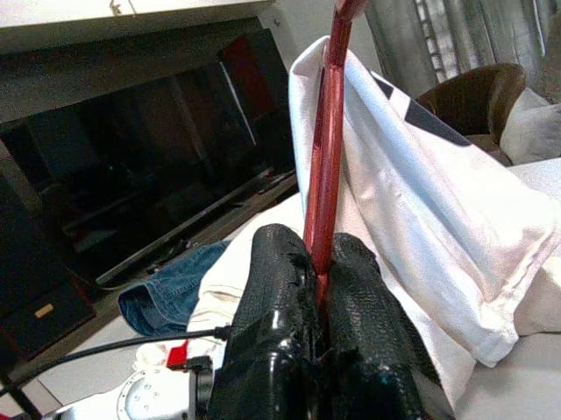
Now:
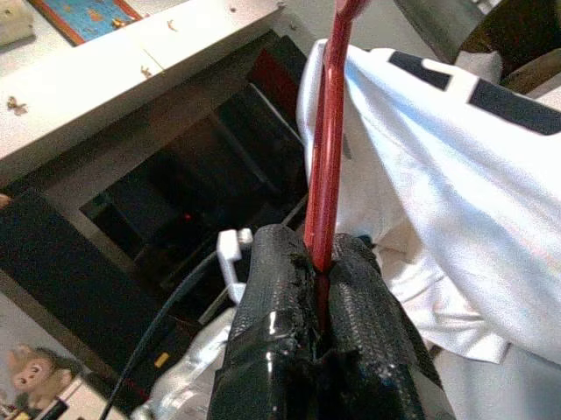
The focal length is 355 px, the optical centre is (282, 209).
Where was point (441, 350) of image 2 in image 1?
hidden
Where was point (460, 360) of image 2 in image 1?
hidden
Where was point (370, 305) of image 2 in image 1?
on the gripper
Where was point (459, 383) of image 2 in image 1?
hidden
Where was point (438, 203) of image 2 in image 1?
hidden
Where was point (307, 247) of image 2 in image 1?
on the gripper
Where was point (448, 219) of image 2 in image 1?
hidden
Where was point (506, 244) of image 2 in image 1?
hidden
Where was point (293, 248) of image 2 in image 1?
on the gripper
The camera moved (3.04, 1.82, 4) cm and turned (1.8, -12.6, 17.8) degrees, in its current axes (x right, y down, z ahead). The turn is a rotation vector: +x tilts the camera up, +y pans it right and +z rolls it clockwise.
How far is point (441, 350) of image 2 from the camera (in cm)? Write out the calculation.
In image 1: hidden, so can't triangulate
Depth ≈ 32.3 cm
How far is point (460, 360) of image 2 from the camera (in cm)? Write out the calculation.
In image 1: hidden, so can't triangulate
Depth ≈ 29.7 cm
